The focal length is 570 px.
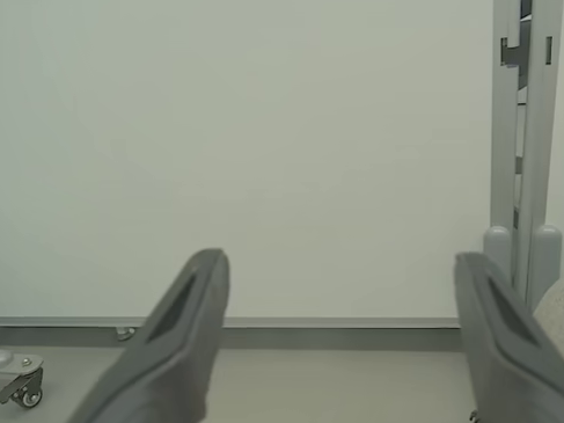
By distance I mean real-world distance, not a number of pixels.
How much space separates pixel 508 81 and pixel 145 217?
584 mm

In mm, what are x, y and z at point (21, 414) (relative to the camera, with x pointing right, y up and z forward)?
(-424, -332, 943)

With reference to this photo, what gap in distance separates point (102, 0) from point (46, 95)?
0.18 m

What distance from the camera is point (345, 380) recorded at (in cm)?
89.0

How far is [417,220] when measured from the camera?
832mm

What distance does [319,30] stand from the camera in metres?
0.76

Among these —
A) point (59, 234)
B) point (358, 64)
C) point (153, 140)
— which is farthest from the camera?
point (59, 234)

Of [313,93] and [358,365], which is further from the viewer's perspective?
[358,365]

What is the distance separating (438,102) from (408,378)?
42.4cm

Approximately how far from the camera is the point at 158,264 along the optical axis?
96.2cm

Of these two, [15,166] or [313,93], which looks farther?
[15,166]

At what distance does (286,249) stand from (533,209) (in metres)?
0.37

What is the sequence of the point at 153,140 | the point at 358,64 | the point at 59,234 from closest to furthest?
the point at 358,64, the point at 153,140, the point at 59,234

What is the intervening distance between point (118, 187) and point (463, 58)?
556mm

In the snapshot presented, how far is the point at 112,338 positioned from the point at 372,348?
0.49 metres

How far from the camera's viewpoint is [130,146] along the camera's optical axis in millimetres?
888

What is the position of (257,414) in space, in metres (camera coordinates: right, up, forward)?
(-0.036, -0.306, 0.853)

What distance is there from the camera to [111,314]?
3.364 ft

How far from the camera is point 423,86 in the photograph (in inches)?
29.87

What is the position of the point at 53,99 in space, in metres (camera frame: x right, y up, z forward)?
(-0.345, 0.170, 0.885)

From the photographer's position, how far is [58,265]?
39.63 inches

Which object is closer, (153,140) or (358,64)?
(358,64)

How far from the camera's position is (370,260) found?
873 millimetres
